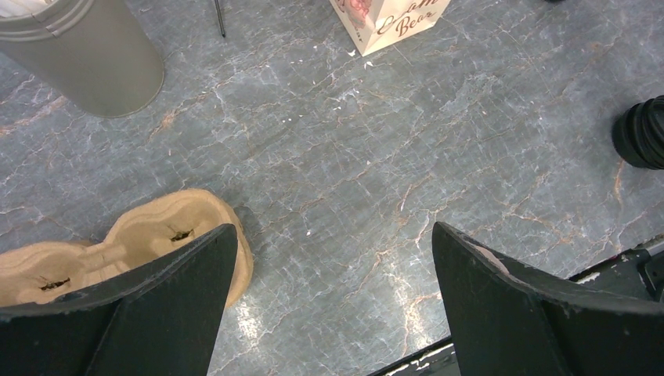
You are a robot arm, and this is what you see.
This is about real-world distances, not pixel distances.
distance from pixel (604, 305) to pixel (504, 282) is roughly 24 mm
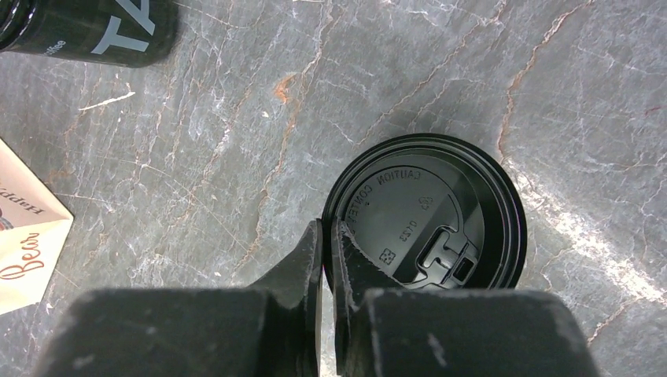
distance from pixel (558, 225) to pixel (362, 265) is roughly 130 mm
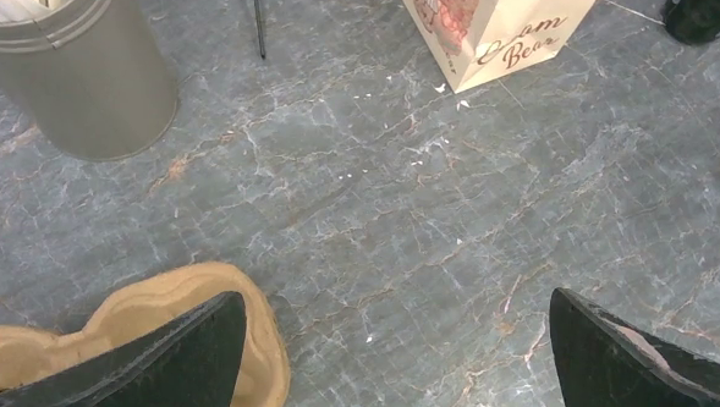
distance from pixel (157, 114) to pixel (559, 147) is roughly 334 mm
